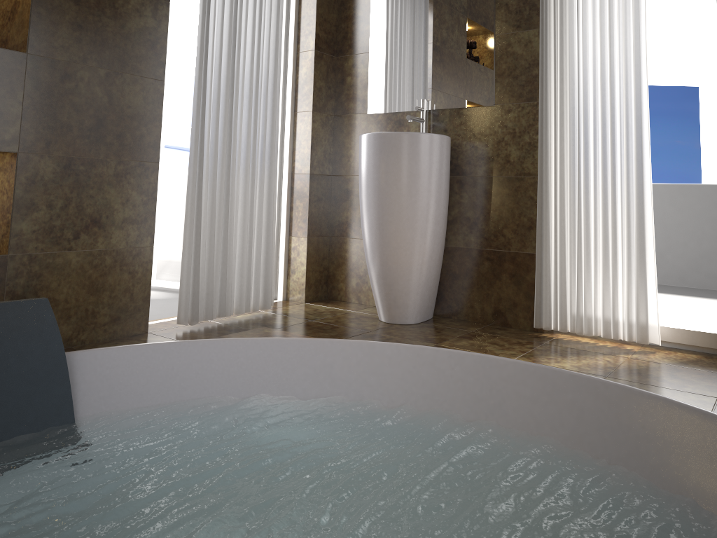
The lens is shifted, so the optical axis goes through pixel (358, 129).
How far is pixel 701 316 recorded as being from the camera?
136 inches

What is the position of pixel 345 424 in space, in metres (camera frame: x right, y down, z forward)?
(-0.03, 0.66, 1.36)

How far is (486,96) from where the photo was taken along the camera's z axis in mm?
3045

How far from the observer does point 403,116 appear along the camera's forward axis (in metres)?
3.33

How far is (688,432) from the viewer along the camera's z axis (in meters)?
1.15

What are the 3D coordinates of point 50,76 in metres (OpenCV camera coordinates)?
(-1.14, -0.20, 2.24)

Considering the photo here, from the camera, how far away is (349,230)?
3.46m

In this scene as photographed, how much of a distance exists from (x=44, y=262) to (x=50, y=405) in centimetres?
102

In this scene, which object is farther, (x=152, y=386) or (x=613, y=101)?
(x=613, y=101)

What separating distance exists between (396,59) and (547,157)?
103 centimetres

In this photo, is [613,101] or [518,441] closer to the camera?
[518,441]

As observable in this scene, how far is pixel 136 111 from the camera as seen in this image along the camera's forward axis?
8.31 feet

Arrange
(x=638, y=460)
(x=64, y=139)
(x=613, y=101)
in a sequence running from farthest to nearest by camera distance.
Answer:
(x=613, y=101), (x=64, y=139), (x=638, y=460)

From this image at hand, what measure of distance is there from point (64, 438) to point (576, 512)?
0.98m

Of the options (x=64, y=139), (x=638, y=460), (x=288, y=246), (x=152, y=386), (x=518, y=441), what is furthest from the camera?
(x=288, y=246)

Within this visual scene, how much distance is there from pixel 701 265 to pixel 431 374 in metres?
3.99

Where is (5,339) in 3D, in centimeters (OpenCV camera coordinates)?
(-77, 46, 132)

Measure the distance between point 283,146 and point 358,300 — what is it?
0.97 meters

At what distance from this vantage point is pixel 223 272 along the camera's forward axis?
9.18 ft

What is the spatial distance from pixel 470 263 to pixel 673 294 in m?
2.16

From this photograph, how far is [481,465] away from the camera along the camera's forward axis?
1179mm

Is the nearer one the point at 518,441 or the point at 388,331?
the point at 518,441

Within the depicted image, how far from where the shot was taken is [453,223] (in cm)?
309
